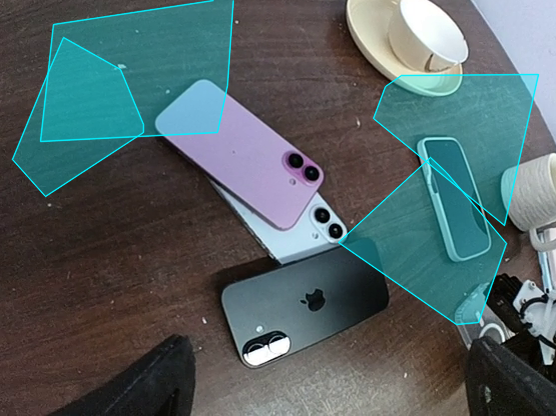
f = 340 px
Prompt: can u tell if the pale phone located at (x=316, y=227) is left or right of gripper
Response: left

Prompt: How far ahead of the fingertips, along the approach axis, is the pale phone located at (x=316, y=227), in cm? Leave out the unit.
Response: 18.6

